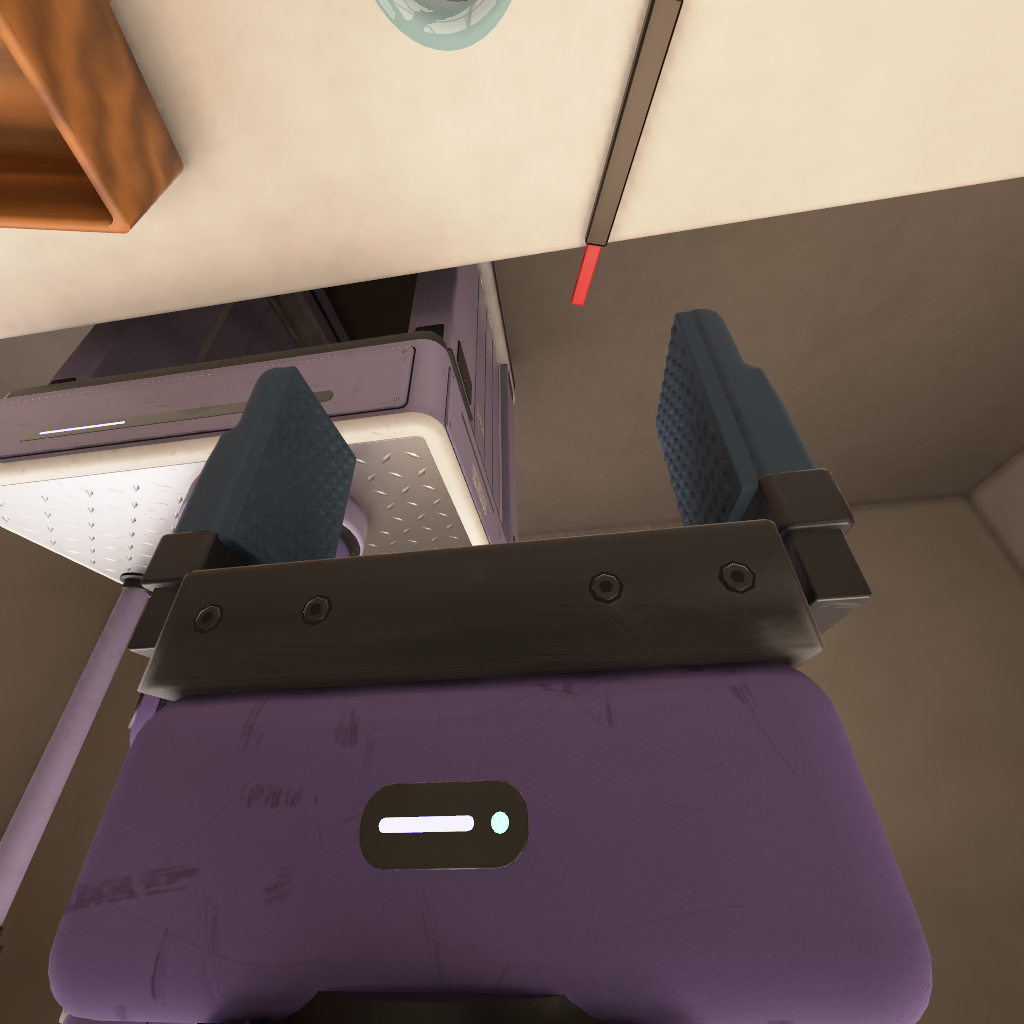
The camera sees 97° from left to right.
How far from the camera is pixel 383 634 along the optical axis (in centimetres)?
6.5

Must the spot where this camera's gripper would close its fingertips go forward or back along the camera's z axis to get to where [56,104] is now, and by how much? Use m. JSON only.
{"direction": "forward", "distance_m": 0.167}

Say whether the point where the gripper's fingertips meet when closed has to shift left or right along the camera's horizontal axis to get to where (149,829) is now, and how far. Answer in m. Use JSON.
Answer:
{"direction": "left", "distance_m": 0.038}

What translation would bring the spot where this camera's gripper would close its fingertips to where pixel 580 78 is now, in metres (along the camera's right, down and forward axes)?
(0.063, -0.329, 0.249)

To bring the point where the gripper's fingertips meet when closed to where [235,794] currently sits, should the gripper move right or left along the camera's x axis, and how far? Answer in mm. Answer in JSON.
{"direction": "left", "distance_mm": 28}

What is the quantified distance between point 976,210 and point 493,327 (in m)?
1.267

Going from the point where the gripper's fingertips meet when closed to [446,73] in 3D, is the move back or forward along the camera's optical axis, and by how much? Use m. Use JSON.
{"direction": "forward", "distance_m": 0.245}

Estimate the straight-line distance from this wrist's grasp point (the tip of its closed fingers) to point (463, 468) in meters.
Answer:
0.387

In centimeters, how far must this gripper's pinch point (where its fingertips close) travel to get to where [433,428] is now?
31.1

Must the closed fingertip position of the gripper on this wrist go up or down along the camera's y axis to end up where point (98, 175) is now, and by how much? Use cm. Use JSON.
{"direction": "up", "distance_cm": 21.1}

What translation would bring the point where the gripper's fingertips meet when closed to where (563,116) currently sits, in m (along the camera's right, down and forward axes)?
(0.051, -0.316, 0.270)

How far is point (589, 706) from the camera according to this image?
0.055m

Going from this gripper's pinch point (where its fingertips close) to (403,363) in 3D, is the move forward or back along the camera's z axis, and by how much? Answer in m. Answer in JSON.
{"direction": "forward", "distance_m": 0.335}

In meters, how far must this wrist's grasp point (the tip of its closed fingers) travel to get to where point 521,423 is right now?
1.655

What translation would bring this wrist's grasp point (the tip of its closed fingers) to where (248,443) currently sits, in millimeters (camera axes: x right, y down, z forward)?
(-53, 17, -26)

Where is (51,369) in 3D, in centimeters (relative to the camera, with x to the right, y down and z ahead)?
(-152.4, -47.2, 149.2)

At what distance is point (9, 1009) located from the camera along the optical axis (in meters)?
1.685

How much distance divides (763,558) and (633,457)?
195.3 centimetres

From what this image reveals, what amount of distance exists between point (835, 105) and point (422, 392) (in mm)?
444

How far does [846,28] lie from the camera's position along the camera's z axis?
0.356m
